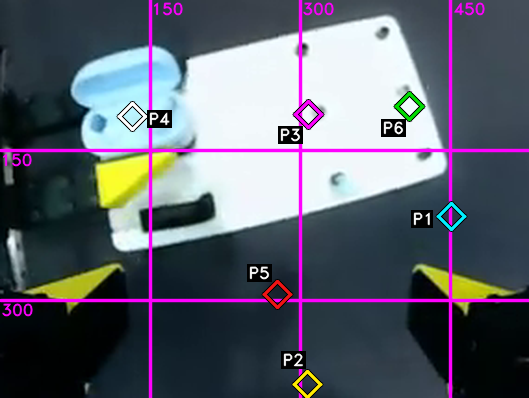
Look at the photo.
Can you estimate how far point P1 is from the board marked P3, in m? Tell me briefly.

roughly 0.156 m

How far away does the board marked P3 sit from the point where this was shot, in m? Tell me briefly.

0.329 m.

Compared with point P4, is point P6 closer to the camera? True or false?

false

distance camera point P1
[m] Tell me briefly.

0.321 m from the camera.

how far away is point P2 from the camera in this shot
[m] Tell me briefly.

Roughly 0.314 m from the viewpoint.

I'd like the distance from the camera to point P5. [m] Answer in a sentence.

I'd estimate 0.322 m.

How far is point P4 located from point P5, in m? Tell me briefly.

Estimated: 0.207 m.

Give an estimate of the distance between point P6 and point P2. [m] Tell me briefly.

~0.258 m

